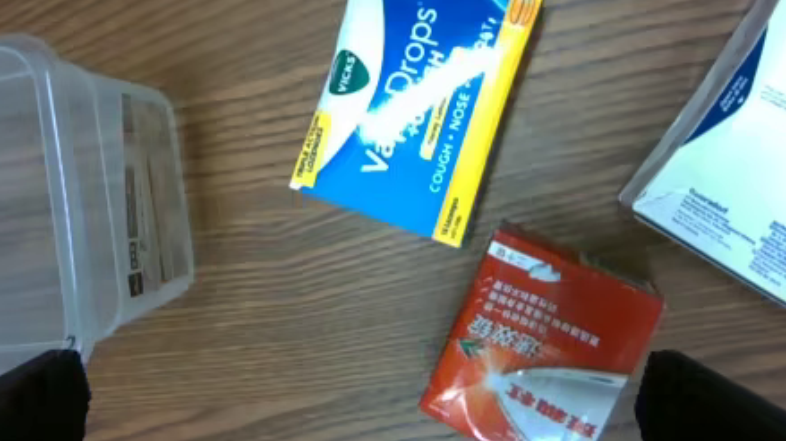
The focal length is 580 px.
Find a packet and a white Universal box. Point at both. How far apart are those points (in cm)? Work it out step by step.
Packet: pixel (552, 330), depth ≈ 23.4 cm
White Universal box: pixel (783, 180), depth ≈ 20.4 cm
Offset in the image plane ≈ 9.5 cm
Depth offset = 23.4 - 20.4 = 3.0 cm
Straight-line distance = sqrt(offset in the image plane^2 + depth offset^2) = sqrt(9.5^2 + 3.0^2) = 10.0 cm
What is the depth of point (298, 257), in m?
0.296
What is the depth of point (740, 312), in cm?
24.1
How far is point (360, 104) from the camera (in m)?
0.251
